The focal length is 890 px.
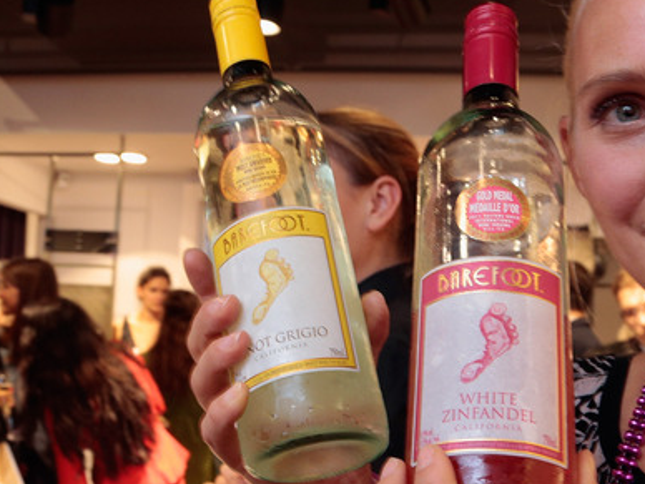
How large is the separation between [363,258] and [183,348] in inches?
92.9

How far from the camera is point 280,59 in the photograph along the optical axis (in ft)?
17.2

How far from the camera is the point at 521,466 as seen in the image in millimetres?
525

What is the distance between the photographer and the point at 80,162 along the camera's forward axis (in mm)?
6104

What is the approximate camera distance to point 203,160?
2.26 ft

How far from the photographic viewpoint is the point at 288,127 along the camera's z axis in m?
0.66

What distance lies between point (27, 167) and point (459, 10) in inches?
125

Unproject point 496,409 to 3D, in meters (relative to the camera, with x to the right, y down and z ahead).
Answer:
(0.10, 0.10, 0.52)

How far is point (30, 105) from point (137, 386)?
342cm

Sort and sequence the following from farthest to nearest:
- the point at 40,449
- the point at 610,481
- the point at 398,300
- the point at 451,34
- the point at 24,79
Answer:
1. the point at 24,79
2. the point at 451,34
3. the point at 40,449
4. the point at 398,300
5. the point at 610,481

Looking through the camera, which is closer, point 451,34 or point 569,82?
point 569,82

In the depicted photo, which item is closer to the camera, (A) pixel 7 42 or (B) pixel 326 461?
(B) pixel 326 461

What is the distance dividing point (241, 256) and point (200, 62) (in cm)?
502

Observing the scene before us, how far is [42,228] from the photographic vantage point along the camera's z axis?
629 centimetres

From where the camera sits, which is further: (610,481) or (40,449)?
(40,449)

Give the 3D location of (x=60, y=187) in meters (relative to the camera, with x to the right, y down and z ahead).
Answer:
(-1.84, -0.38, 6.17)

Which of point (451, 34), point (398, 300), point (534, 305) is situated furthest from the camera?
point (451, 34)

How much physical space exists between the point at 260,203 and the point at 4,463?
2299 millimetres

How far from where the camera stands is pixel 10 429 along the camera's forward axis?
2.98m

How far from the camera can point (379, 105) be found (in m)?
5.42

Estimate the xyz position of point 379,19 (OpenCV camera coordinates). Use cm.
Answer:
(30, -116, 468)

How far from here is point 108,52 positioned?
534 cm

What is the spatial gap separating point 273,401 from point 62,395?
7.97 ft
